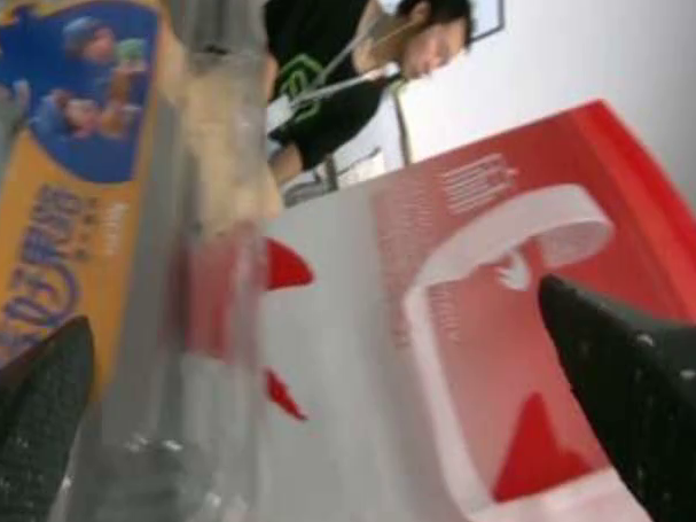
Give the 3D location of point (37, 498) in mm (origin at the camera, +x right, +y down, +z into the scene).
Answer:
(-55, 32, 91)

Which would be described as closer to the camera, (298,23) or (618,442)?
(618,442)

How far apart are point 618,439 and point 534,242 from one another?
195 mm

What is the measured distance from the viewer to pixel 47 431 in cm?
9.5

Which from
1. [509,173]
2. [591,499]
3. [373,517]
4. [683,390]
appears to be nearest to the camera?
[683,390]

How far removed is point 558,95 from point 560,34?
0.269 m

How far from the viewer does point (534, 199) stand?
292mm

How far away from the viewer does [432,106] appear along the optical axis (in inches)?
116.08

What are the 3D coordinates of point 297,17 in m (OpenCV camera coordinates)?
(-0.161, -0.558, 1.711)

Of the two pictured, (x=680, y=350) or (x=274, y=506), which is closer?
(x=680, y=350)

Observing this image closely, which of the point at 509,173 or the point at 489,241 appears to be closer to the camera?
the point at 489,241

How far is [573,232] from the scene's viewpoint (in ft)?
0.970

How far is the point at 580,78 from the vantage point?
2.996 meters

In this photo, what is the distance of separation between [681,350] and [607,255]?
207 millimetres

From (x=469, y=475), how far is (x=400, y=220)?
0.456ft

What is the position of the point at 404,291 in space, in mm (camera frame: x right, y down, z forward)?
(29, 13, 321)

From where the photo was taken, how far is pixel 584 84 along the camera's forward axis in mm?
3020

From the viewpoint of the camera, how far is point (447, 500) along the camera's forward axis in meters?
0.257

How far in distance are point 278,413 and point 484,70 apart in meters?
2.778

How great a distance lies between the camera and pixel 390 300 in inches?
12.60

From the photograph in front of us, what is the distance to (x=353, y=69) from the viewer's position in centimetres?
187.5

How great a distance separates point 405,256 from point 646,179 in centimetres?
12.4

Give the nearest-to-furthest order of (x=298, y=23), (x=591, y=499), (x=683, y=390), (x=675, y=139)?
1. (x=683, y=390)
2. (x=591, y=499)
3. (x=298, y=23)
4. (x=675, y=139)
